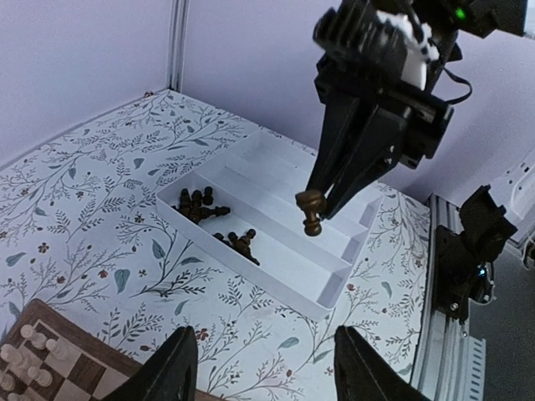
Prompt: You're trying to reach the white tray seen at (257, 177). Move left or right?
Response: Left.

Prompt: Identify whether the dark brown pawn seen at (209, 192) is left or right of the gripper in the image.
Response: Left.

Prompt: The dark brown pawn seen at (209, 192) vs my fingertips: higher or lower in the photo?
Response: Higher.

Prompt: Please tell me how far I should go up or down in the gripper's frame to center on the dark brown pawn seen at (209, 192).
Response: Down 80 mm.

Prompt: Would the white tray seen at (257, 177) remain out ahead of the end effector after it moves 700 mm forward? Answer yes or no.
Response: No.

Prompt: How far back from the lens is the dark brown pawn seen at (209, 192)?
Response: 400 mm.

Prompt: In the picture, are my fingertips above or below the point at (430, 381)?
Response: Above.

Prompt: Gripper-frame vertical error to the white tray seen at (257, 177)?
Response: Down 88 mm.

